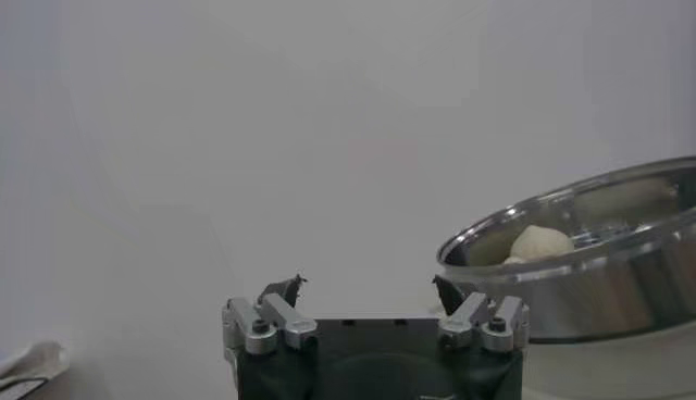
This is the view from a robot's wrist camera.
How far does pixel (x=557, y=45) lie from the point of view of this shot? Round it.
0.71m.
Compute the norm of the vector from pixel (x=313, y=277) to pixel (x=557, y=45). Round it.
0.66m.
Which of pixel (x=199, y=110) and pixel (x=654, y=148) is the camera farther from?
Pixel (x=654, y=148).
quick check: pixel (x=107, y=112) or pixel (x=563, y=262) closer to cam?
Pixel (x=563, y=262).
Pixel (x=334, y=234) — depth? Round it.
0.66m.
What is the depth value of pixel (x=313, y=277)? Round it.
0.66m.
